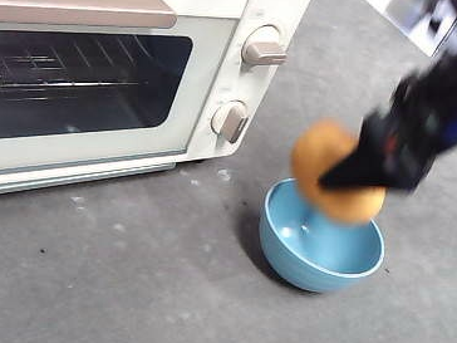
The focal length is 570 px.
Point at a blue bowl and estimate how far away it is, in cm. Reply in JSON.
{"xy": [300, 258], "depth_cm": 47.8}
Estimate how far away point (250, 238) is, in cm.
55.0
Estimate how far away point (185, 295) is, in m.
0.47
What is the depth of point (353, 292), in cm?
55.5
